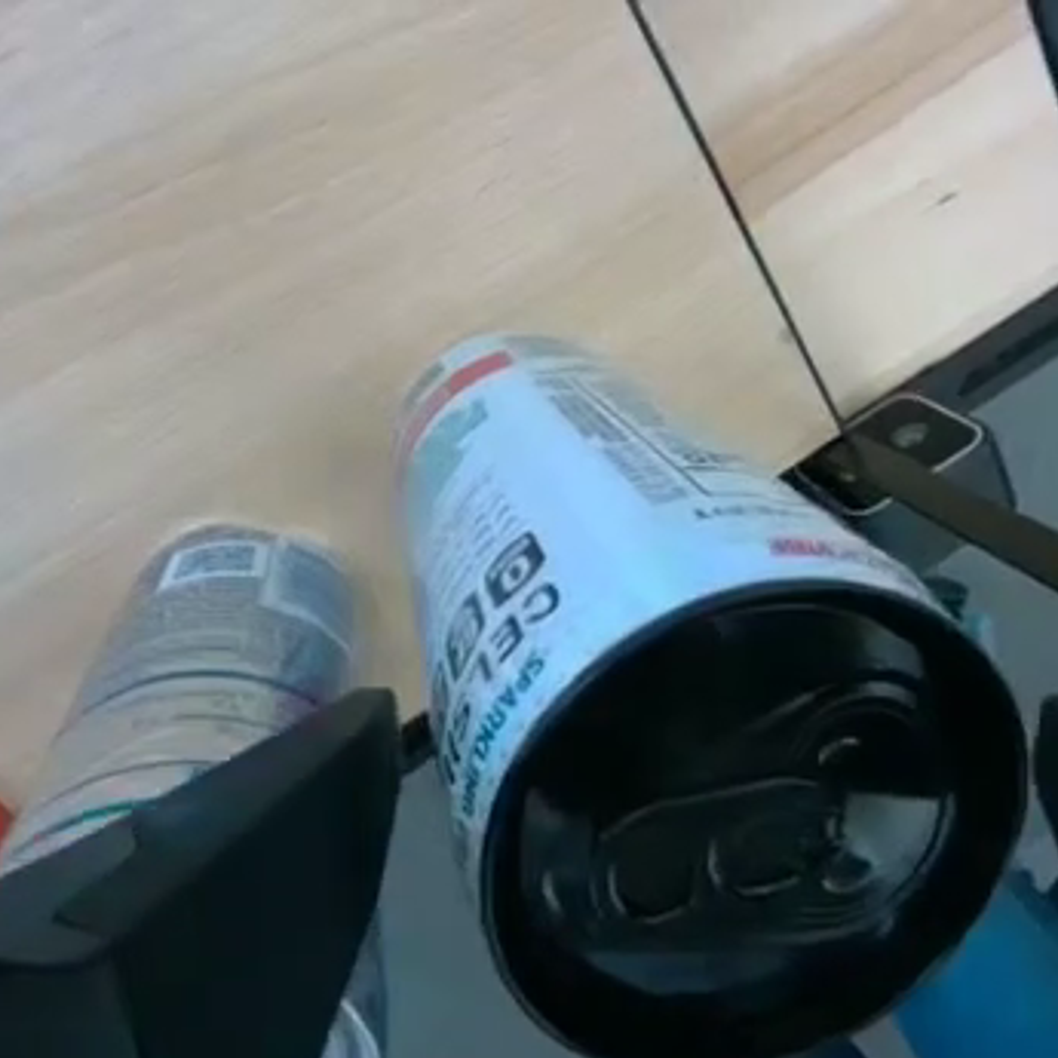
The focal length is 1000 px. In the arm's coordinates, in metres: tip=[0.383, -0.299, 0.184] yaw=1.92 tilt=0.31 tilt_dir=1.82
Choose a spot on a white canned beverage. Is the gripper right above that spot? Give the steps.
White canned beverage: pixel (728, 734)
Where the gripper would land: (722, 735)
Offset right in the image ≈ -0.001 m
Offset up in the image ≈ 0.004 m
Image right, in the arm's axes = (cos(yaw), sin(yaw)) = (cos(1.92), sin(1.92)) = (-0.342, 0.940)
Image up, in the arm's axes = (-sin(yaw), cos(yaw)) = (-0.940, -0.342)
Move = offset right * image right + offset up * image up = -0.001 * (-0.342, 0.940) + 0.004 * (-0.940, -0.342) = (-0.003, -0.002) m
Target = tip + move = (0.383, -0.299) + (-0.003, -0.002) = (0.380, -0.301) m
Distance to move = sqrt((-0.003)^2 + (-0.002)^2) = 0.004 m
Lined up (within 0.02 m)? 0.004 < 0.02, so yes
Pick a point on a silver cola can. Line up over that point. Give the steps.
Silver cola can: pixel (225, 660)
Where the gripper would land: (722, 735)
Offset right in the image ≈ -0.058 m
Offset up in the image ≈ -0.017 m (measured in the arm's xy plane; from this camera angle, the point appears above the landing spot)
Image right, in the arm's axes = (cos(yaw), sin(yaw)) = (cos(1.92), sin(1.92)) = (-0.342, 0.940)
Image up, in the arm's axes = (-sin(yaw), cos(yaw)) = (-0.940, -0.342)
Move = offset right * image right + offset up * image up = -0.058 * (-0.342, 0.940) + (-0.017) * (-0.940, -0.342) = (0.036, -0.049) m
Target = tip + move = (0.383, -0.299) + (0.036, -0.049) = (0.419, -0.348) m
Distance to move = sqrt(0.036^2 + (-0.049)^2) = 0.061 m
Lined up to begin with (within 0.02 m)? 0.061 >= 0.02, so no
